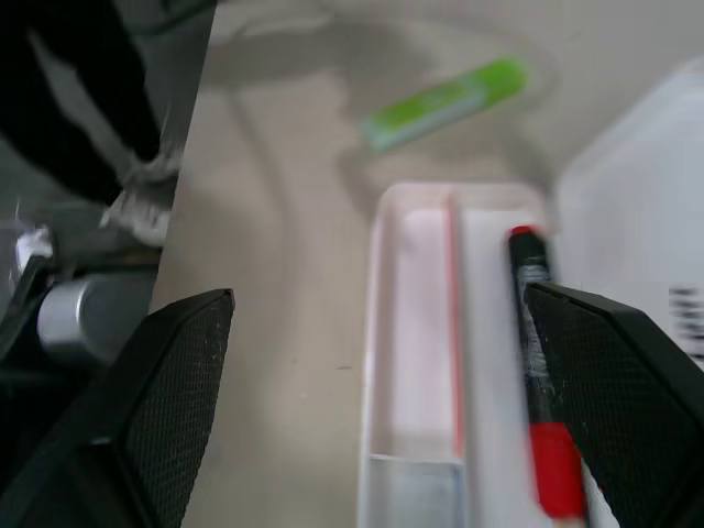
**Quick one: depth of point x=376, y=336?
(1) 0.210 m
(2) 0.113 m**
(1) 0.210 m

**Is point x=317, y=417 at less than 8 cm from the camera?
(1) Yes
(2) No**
(2) No

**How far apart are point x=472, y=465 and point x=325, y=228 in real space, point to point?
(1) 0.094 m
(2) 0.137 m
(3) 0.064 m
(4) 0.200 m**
(2) 0.137 m

